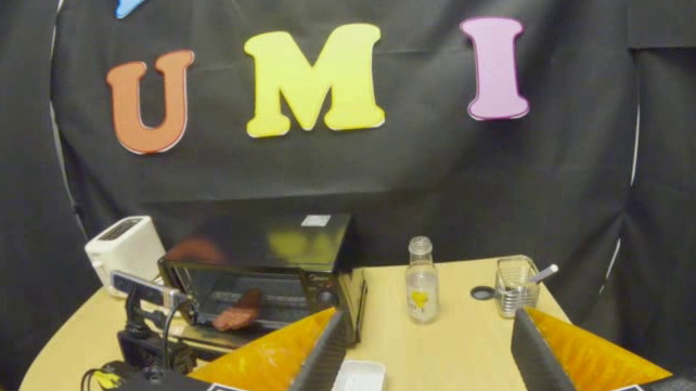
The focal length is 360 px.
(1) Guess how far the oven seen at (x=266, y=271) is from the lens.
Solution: Around 524 mm.
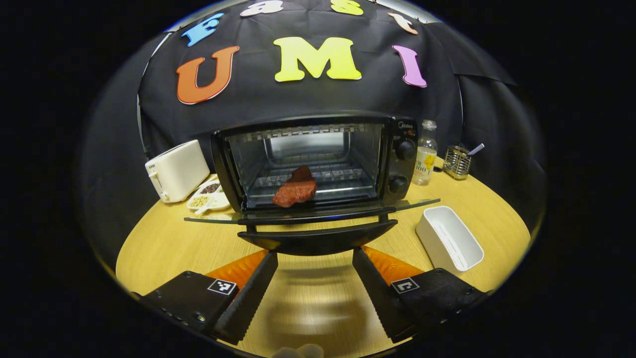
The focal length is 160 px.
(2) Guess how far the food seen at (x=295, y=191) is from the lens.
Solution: Around 255 mm.
